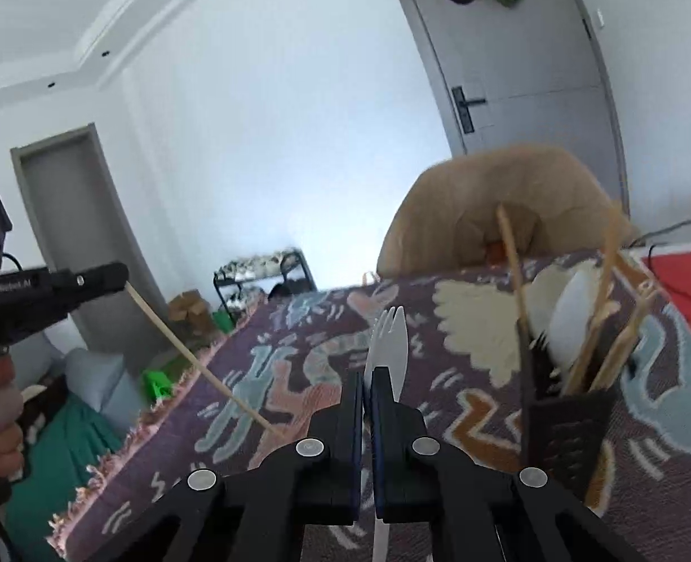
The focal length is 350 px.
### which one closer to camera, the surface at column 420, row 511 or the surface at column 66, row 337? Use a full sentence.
Of the surface at column 420, row 511 and the surface at column 66, row 337, nearest the camera position is the surface at column 420, row 511.

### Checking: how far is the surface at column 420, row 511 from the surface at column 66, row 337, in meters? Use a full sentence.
The surface at column 420, row 511 and the surface at column 66, row 337 are 2.63 metres apart.

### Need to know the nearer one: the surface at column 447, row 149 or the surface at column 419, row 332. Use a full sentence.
Checking the surface at column 447, row 149 against the surface at column 419, row 332, the one with less depth is the surface at column 419, row 332.

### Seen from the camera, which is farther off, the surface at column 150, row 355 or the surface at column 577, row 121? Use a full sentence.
Of the surface at column 150, row 355 and the surface at column 577, row 121, the more remote from the camera is the surface at column 150, row 355.

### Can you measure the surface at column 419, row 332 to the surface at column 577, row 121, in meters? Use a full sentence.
The direct distance between the surface at column 419, row 332 and the surface at column 577, row 121 works out to 1.51 metres.

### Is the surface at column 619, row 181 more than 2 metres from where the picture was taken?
no

